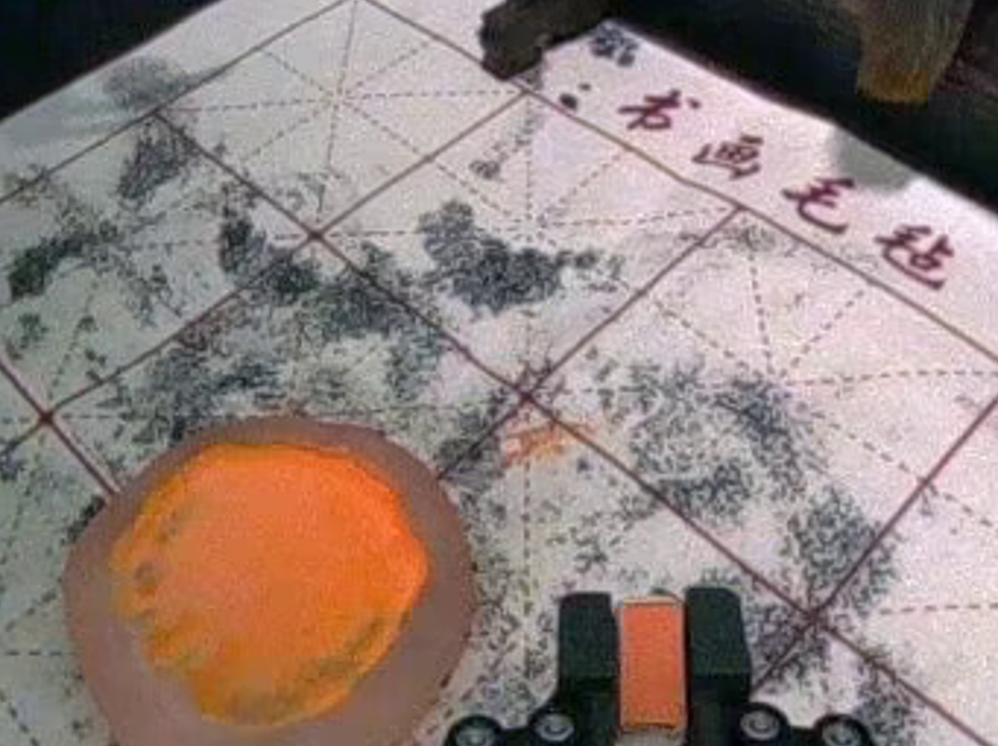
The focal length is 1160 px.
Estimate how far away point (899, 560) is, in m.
0.288
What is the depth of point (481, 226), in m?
0.378
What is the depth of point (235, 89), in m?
0.432
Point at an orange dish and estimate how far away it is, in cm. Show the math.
Pixel: (270, 595)
Endpoints: (97, 701), (453, 511)
Apparent size = sqrt((453 - 97)**2 + (701 - 511)**2) = 404 px
Real size ~ 9.2 cm
Depth = focal length * real size / apparent size = 1160 * 9.2 / 404 = 26.4 cm
